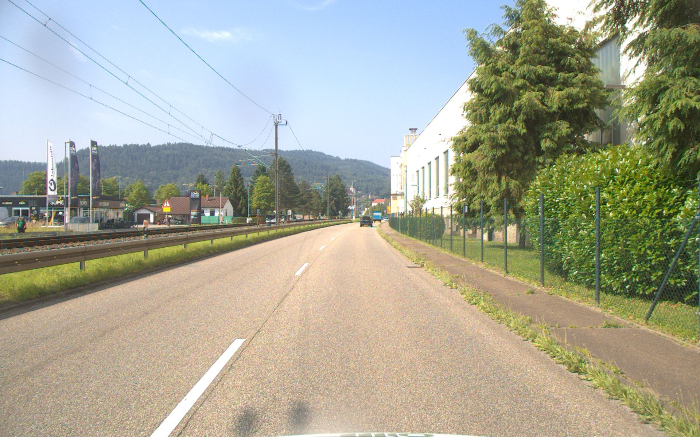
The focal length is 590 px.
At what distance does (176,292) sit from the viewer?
11.7 metres

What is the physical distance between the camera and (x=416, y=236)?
3673 centimetres

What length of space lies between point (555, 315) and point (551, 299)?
1.63 meters

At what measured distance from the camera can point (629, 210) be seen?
971 centimetres

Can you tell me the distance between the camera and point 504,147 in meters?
17.8

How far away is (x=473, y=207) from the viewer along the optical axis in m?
25.1

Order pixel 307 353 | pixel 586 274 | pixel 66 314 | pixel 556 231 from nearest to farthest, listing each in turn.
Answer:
pixel 307 353 → pixel 66 314 → pixel 586 274 → pixel 556 231

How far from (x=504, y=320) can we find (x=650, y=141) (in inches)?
124

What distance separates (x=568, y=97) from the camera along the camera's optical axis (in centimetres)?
1809

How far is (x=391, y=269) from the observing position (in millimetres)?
17553

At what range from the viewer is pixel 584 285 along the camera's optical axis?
11.6 m

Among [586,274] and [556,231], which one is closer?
[586,274]

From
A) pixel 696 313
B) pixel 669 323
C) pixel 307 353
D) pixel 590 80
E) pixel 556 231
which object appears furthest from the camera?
pixel 590 80

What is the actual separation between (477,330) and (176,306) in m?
4.96

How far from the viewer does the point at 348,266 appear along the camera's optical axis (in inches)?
727

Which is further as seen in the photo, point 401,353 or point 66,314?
point 66,314

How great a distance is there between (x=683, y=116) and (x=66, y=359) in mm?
7792

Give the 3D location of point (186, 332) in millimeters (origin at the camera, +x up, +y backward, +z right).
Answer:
(-1456, -7661, -2203)

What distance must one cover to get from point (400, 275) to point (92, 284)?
770 cm

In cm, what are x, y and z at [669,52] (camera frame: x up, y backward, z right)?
(203, -774, 413)

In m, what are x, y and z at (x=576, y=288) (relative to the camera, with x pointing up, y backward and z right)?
(-1.38, -11.47, 4.30)

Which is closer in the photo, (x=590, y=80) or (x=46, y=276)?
(x=46, y=276)

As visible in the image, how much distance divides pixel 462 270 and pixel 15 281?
10.8m
